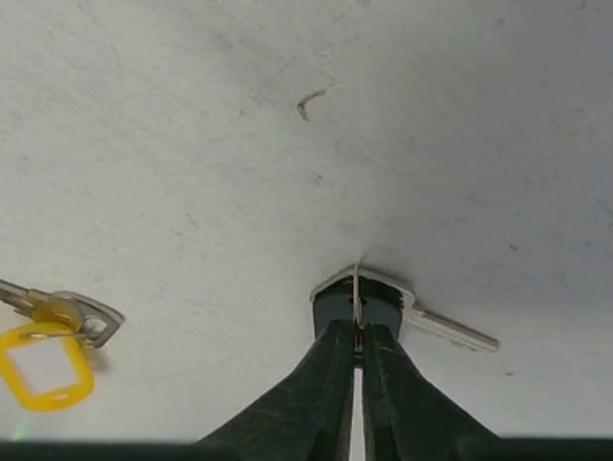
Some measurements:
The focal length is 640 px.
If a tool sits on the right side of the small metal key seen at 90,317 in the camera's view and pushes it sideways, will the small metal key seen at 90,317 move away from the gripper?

Yes

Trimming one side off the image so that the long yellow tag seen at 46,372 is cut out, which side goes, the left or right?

Left

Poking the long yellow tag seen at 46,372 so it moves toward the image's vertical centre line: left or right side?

Left

